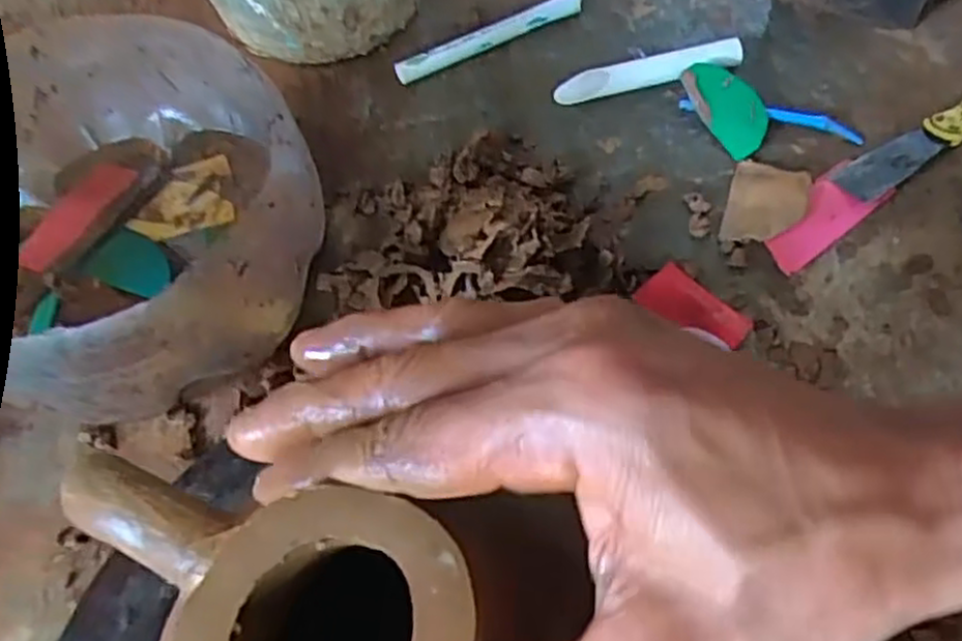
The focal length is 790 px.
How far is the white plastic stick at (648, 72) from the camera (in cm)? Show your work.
Endpoints: (552, 94), (743, 49)
Real span ≈ 15.7 cm
Span in pixels = √((743 - 552)² + (94 - 49)²) = 196 px
Depth = focal length × real span / span in pixels = 790 × 15.7 / 196 = 63.3 cm
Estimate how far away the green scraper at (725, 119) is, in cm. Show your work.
Endpoints: (693, 65), (759, 149)
Real span ≈ 8.2 cm
Span in pixels = √((759 - 693)² + (149 - 65)²) = 107 px
Depth = focal length × real span / span in pixels = 790 × 8.2 / 107 = 60.5 cm
